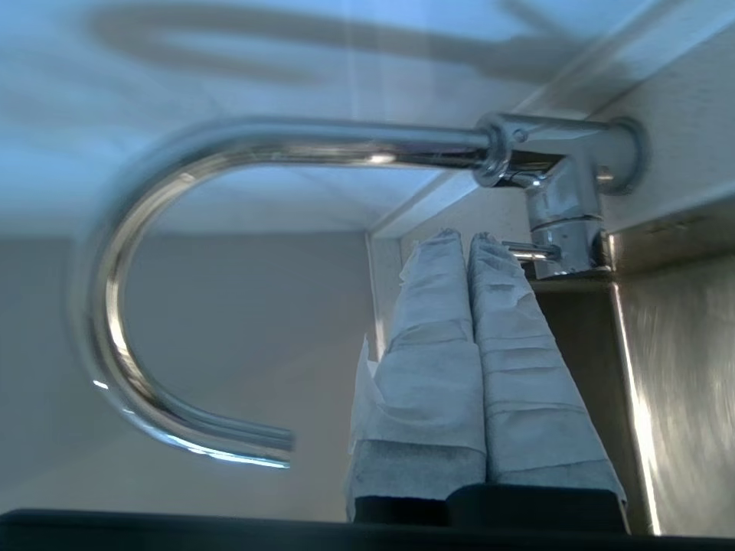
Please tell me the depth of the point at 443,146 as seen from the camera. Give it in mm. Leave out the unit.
277

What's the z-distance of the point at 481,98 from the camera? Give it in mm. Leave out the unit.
343

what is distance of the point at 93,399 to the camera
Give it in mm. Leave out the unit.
588

